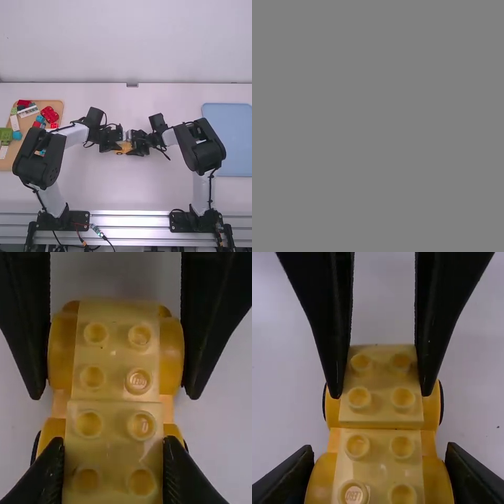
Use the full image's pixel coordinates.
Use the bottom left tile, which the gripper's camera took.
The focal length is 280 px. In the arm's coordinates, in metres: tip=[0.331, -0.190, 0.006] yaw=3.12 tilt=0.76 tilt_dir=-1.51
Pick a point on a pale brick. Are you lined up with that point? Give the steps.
Pale brick: at (113, 465)
Going straight down, the gripper lands at: (108, 454)
Gap right in the picture ~ 0.002 m
Gap up in the picture ~ -0.003 m
Picture right, in the arm's axes = (cos(yaw), sin(yaw)) = (cos(3.12), sin(3.12)) = (-1.000, 0.022)
Picture up, in the arm's axes = (-sin(yaw), cos(yaw)) = (-0.022, -1.000)
Move = gap right * picture right + gap up * picture up = 0.002 * (-1.000, 0.022) + (-0.003) * (-0.022, -1.000) = (-0.002, 0.003) m
New position = tip + move = (0.331, -0.190) + (-0.002, 0.003) = (0.329, -0.187) m
Length of the move = sqrt((-0.002)**2 + 0.003**2) = 0.004 m
Lined up (within 0.02 m)? 0.004 < 0.02, so yes
